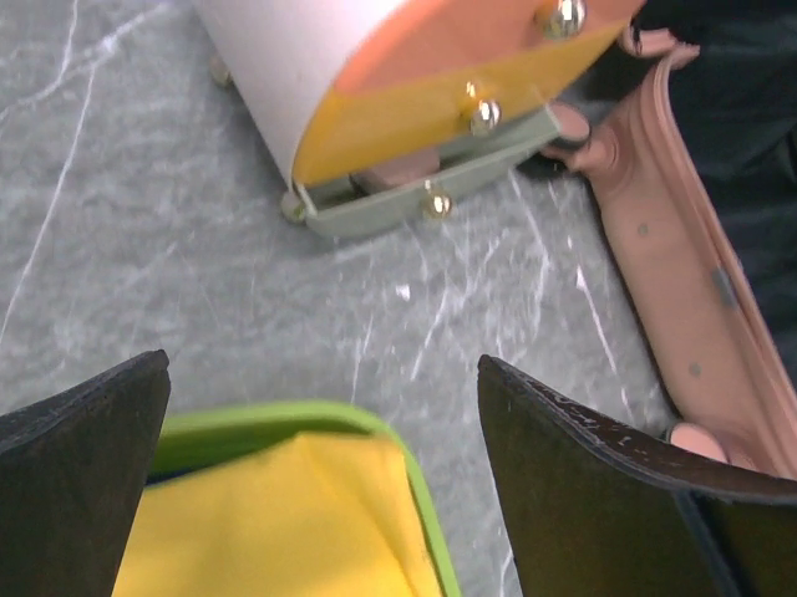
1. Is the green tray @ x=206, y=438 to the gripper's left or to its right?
Left.
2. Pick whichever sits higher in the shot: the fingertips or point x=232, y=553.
The fingertips.
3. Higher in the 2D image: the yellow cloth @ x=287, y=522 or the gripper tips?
The gripper tips.
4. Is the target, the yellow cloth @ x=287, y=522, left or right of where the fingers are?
Left.
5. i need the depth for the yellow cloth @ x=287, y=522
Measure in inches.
~11 in.
